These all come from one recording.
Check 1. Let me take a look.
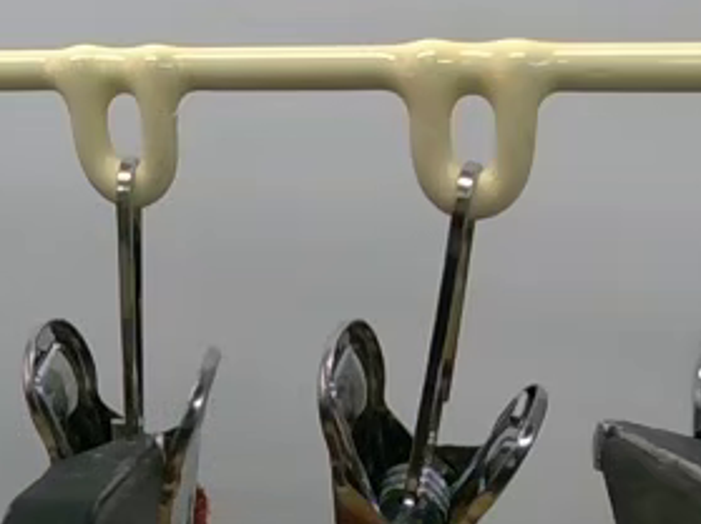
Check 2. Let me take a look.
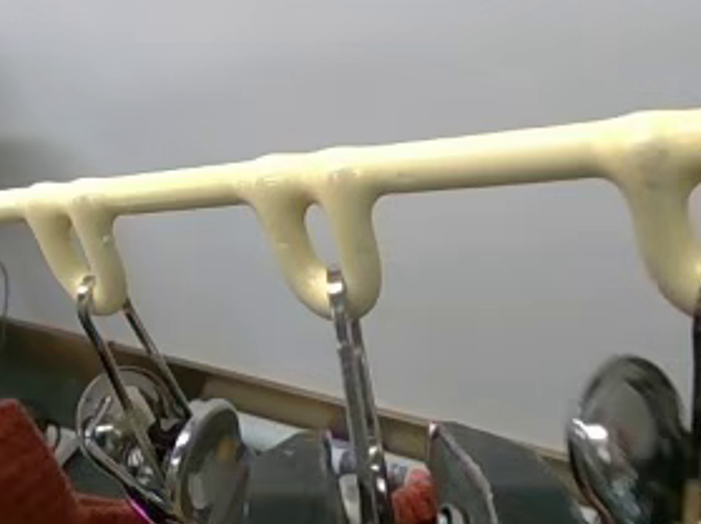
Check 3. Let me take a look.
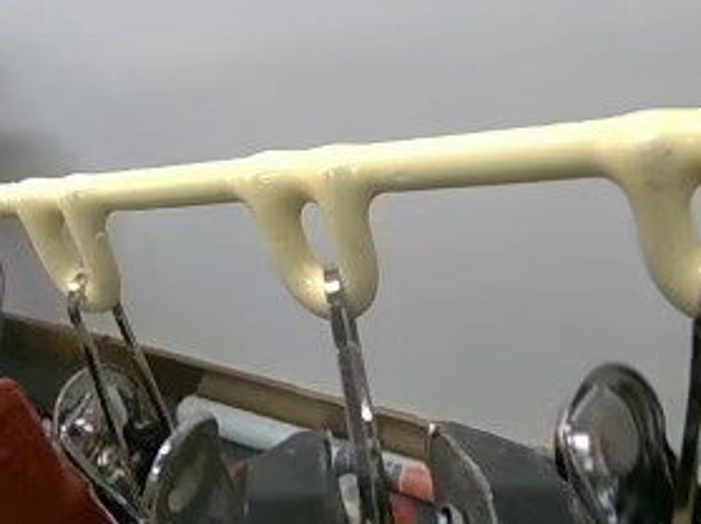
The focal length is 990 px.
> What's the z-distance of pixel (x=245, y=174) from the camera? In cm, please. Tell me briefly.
Depth: 10.1 centimeters.
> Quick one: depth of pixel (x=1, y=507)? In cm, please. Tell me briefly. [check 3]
The depth is 21.4 centimeters.
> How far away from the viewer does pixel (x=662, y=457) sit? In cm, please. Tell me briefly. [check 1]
9.5 centimeters or so.
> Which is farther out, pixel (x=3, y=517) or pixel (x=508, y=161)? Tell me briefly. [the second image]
Looks like pixel (x=3, y=517).
